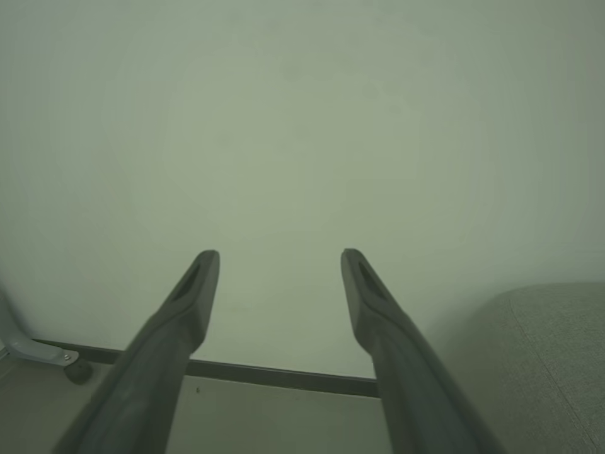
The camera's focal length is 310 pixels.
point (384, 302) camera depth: 3in.
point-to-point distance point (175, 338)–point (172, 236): 20in.
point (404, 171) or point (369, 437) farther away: Point (369, 437).
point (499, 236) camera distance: 17in.
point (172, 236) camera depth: 21in.
